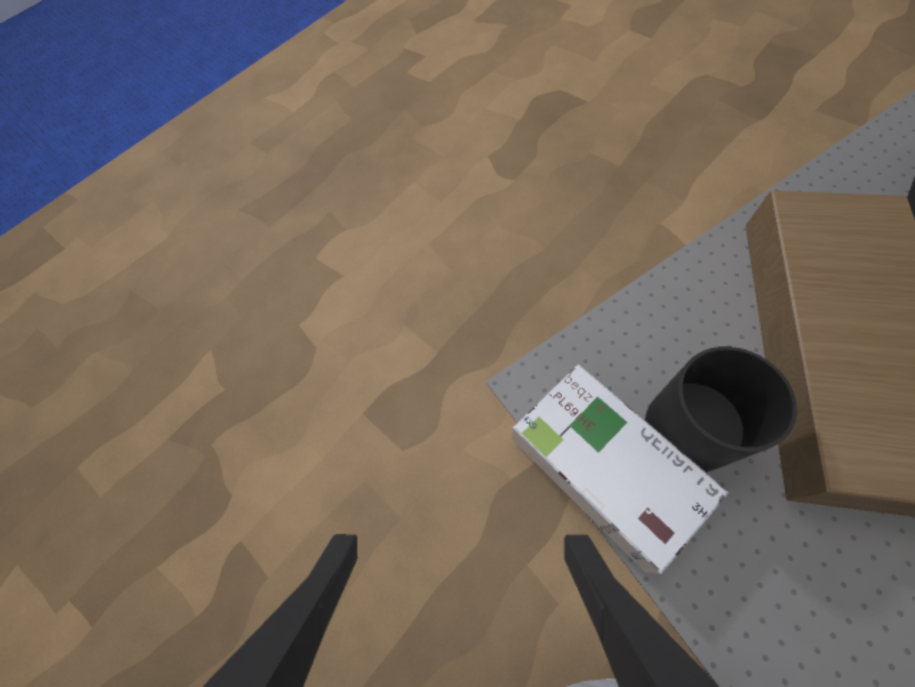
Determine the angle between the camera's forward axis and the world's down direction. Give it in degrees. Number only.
26
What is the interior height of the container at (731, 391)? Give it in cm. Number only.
4
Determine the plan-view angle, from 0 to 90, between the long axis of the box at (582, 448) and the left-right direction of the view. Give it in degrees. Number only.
47
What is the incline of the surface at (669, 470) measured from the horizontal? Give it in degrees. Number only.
0
